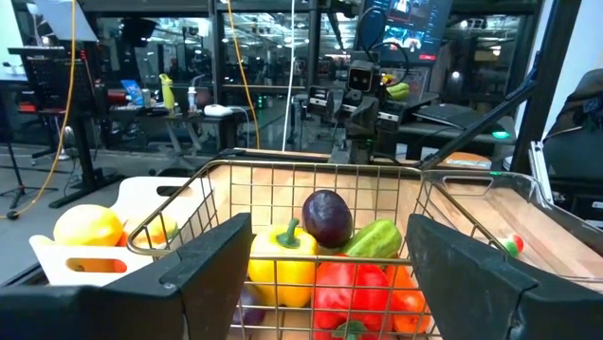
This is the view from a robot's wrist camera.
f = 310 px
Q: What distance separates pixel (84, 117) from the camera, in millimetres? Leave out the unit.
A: 2333
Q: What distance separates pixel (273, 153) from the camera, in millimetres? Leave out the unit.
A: 940
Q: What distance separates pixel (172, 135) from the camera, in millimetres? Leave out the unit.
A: 3170
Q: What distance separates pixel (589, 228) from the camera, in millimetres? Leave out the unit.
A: 506
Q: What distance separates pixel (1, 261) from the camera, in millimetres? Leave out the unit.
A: 1839
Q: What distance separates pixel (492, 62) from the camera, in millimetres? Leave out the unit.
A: 3639
